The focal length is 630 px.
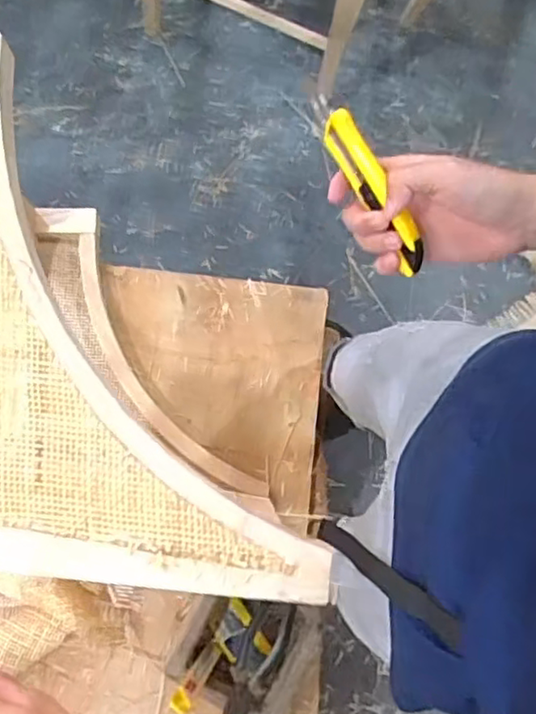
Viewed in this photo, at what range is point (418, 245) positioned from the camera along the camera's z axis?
504 millimetres

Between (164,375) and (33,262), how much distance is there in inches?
19.73

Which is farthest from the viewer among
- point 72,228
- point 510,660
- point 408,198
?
point 72,228

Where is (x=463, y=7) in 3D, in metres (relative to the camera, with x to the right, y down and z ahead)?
(0.451, -0.824, 1.514)

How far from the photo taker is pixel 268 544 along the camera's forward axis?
1.746 feet

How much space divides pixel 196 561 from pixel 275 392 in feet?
1.66

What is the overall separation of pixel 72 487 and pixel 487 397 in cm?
33.4

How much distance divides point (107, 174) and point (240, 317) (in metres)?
0.65

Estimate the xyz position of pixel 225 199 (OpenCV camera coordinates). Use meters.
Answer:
(-0.104, -0.378, 1.480)

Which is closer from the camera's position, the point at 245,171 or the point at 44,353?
the point at 44,353

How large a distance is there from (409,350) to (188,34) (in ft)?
3.96

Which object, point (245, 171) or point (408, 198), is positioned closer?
point (408, 198)

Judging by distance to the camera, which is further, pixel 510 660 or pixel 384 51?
pixel 384 51

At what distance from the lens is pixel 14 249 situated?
50.0cm

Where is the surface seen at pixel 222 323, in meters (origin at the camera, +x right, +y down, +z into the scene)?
(-0.077, -0.056, 1.018)

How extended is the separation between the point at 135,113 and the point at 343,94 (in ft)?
1.63

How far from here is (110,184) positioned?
4.712 feet

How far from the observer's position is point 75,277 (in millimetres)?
993

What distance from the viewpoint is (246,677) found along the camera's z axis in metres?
0.88

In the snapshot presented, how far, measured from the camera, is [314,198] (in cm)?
150.9

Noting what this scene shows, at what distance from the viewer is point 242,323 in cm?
102.2

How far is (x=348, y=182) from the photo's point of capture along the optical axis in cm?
51.6

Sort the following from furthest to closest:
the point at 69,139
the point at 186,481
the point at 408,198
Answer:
the point at 69,139, the point at 186,481, the point at 408,198
